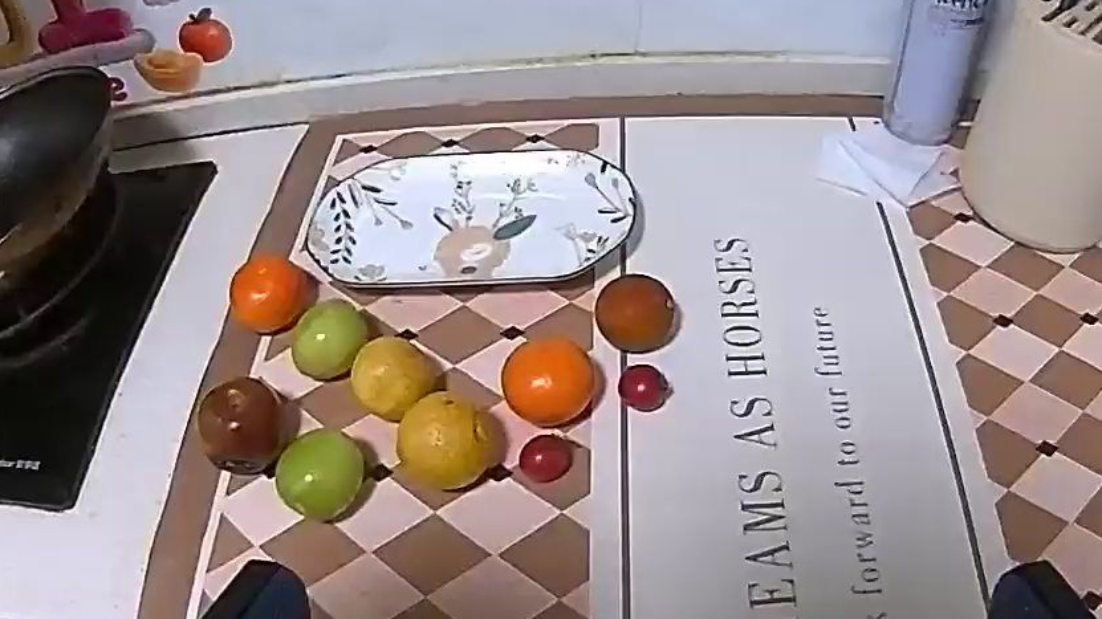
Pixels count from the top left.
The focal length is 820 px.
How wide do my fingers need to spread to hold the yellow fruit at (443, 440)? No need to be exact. 62 mm
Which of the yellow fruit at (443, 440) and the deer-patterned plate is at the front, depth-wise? the yellow fruit
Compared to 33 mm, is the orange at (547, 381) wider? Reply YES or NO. YES
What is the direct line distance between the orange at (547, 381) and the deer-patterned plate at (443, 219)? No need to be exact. 227 mm
